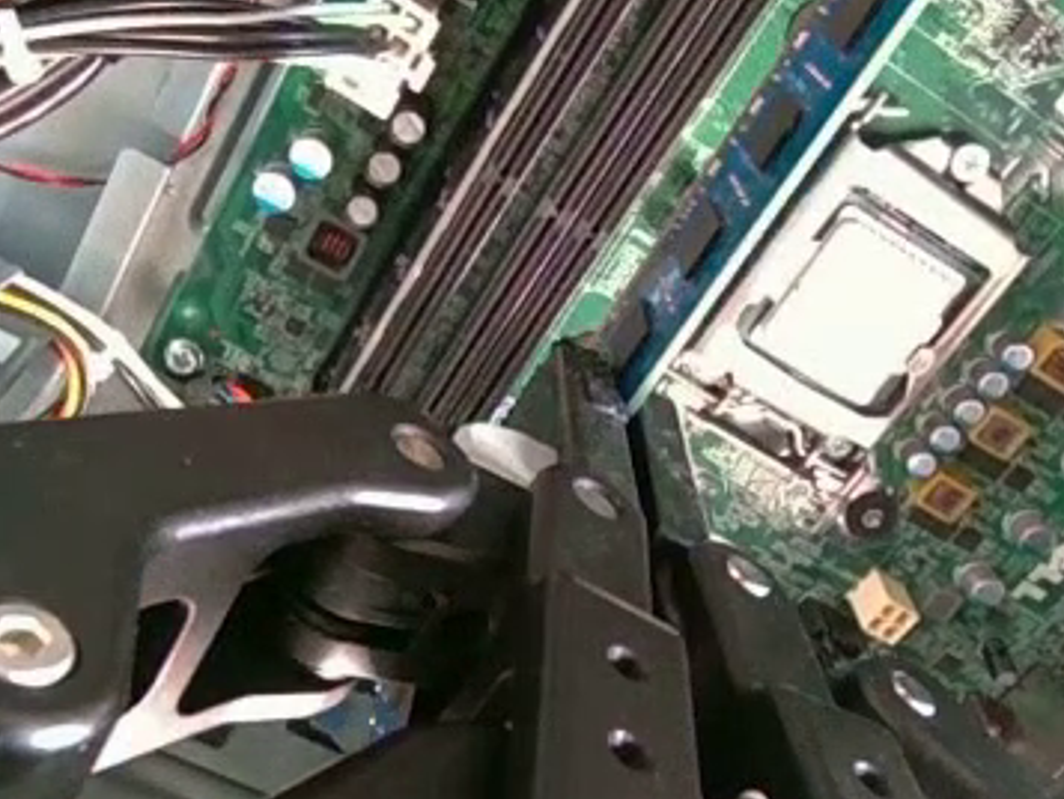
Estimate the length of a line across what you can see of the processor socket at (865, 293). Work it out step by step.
Real size ≈ 5.6 cm
Edges: (775, 415), (950, 181)
Size in the image = sqrt((950 - 775)^2 + (415 - 181)^2) = 292 px
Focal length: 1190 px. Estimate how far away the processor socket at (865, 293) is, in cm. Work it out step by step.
Distance = focal length * real size / size in the image = 1190 * 5.6 / 292 = 22.8 cm
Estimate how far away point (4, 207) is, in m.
0.242
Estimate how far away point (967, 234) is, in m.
0.227
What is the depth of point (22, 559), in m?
0.080
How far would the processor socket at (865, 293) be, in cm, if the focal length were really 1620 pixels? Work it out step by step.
Distance = focal length * real size / size in the image = 1620 * 5.6 / 292 = 31.1 cm
